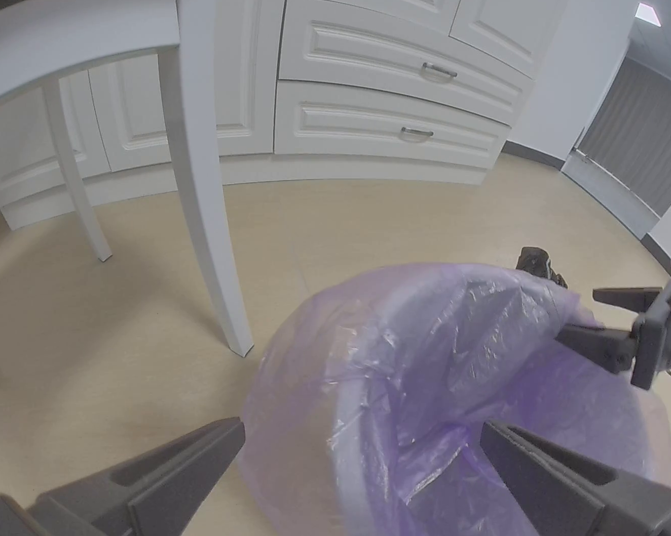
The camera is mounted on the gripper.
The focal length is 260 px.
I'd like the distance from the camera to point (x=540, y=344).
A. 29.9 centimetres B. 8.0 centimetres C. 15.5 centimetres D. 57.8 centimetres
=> C. 15.5 centimetres
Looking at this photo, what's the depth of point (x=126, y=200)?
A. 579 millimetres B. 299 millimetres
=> A. 579 millimetres
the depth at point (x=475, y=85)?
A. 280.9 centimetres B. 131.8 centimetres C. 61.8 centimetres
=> C. 61.8 centimetres
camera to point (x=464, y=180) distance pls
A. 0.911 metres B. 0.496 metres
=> A. 0.911 metres
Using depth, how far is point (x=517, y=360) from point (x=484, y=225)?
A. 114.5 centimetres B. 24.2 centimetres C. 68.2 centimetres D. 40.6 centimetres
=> C. 68.2 centimetres
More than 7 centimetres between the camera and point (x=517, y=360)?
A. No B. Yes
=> B. Yes
